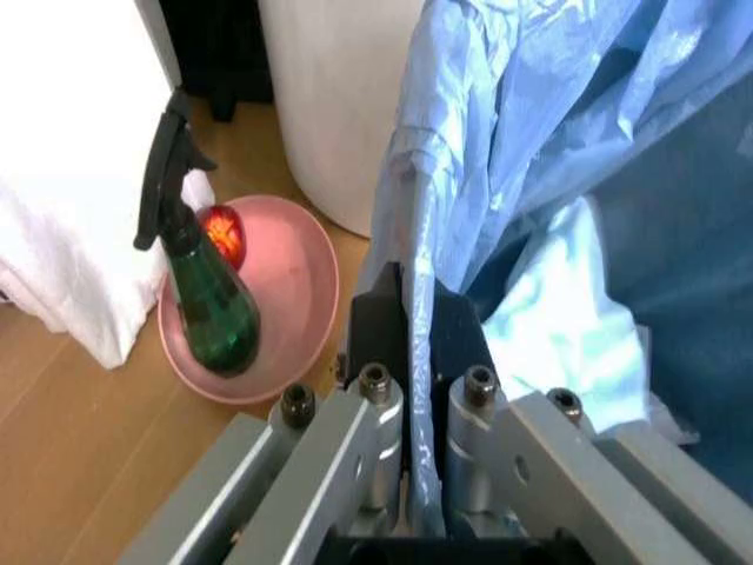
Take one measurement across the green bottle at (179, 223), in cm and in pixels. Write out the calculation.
Real size ≈ 22.9 cm
Edge pixels: (154, 137), (226, 376)
Apparent size = sqrt((226 - 154)^2 + (376 - 137)^2) = 250 px
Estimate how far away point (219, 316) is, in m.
0.403
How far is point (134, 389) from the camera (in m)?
0.464
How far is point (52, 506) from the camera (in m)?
0.410
